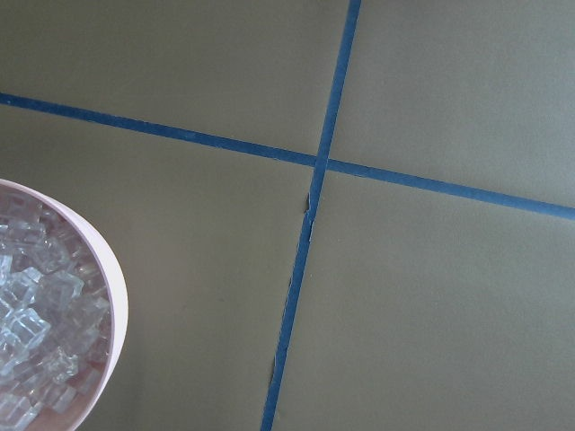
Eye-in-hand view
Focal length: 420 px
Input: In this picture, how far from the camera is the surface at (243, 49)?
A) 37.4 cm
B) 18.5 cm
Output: A
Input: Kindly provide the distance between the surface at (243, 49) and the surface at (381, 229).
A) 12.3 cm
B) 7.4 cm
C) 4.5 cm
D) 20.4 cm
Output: D
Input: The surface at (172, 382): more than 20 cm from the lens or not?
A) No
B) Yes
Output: B
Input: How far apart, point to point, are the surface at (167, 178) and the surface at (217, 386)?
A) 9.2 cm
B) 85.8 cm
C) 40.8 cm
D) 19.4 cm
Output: D
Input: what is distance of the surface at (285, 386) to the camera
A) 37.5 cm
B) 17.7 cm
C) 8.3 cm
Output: A
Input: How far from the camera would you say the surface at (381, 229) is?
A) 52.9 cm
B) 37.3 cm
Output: B
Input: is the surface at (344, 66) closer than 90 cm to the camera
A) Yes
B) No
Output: A
